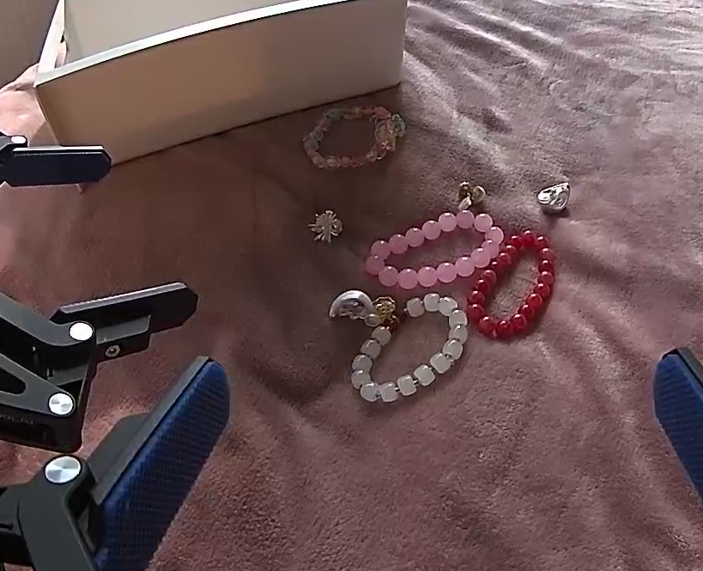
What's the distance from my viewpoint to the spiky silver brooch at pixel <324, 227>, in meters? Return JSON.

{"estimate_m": 0.338}

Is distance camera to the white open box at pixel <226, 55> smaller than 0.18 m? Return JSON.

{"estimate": false}

